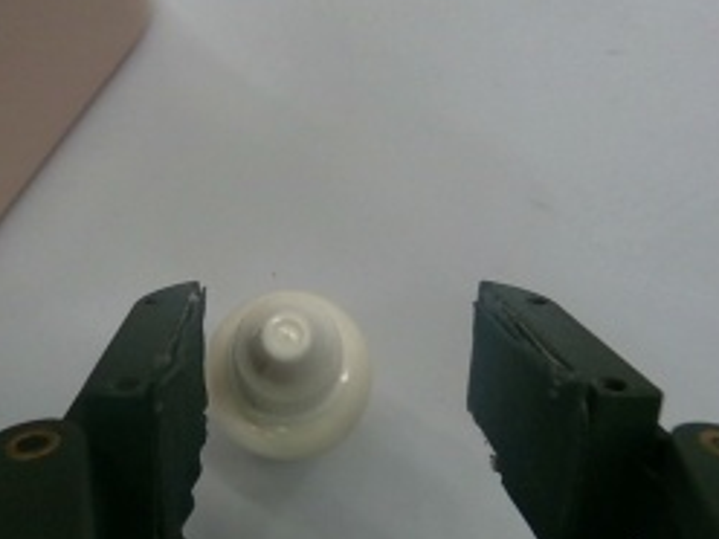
how far away is point <445, 502> from the camera in this shot Roughly 6.2 inches.
Estimate how far from the lens point <618, 288> is. Roughly 6.9 inches.
What's the depth to point <418, 36>? Roughly 7.5 inches.
Range to point <430, 288>? Roughly 6.7 inches.
what depth is point <134, 282> at Roughly 6.4 inches.
how far apart point <134, 282> and point <418, 36> Roughly 4.3 inches.
